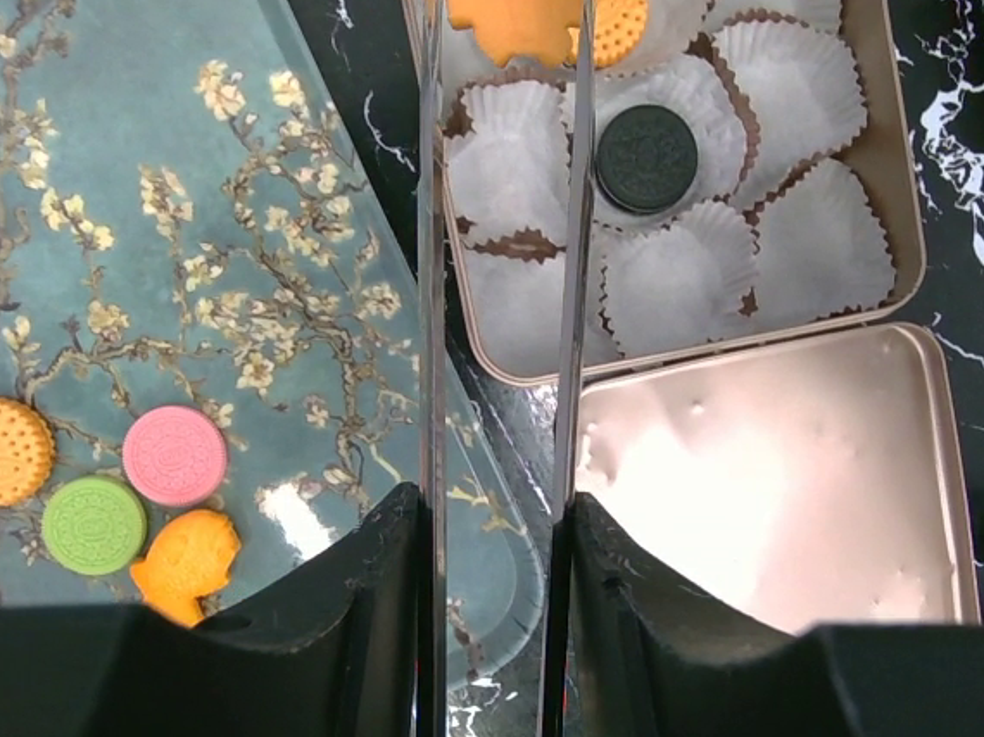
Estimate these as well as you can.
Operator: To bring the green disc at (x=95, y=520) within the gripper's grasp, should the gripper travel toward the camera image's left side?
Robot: yes
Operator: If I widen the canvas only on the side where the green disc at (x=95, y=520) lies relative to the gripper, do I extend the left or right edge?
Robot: left
